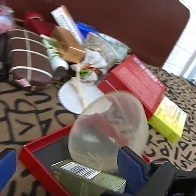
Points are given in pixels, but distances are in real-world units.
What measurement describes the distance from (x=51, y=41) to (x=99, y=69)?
0.328 feet

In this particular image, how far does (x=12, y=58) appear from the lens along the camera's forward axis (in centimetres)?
29.4

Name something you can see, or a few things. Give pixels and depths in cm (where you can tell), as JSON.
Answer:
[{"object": "red tray", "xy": [40, 164], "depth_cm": 19.1}, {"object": "clear plastic bowl", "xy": [107, 131]}, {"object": "red box", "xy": [135, 82], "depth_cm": 39.2}, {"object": "yellow-green box", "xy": [167, 119], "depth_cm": 40.5}, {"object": "brown pouch", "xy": [28, 58], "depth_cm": 30.1}]

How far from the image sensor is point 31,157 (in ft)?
0.634

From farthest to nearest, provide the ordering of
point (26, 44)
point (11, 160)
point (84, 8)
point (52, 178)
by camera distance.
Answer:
1. point (84, 8)
2. point (26, 44)
3. point (52, 178)
4. point (11, 160)

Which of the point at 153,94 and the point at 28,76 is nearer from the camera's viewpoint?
the point at 28,76

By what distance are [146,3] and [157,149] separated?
1.357ft

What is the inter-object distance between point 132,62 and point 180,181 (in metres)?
0.367

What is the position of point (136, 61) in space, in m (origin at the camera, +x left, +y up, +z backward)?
(-0.081, 0.075, -0.459)

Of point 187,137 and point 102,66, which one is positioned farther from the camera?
point 187,137

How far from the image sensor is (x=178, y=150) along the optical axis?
1.224 ft

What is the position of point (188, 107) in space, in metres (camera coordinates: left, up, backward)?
(-0.246, -0.026, -0.582)

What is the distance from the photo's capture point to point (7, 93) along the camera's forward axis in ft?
0.881

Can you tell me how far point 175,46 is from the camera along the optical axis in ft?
2.649

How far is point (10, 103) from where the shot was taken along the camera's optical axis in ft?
0.843

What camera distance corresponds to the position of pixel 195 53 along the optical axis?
0.887 m

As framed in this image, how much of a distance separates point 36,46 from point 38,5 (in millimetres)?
177

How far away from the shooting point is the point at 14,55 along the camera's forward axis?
0.297m
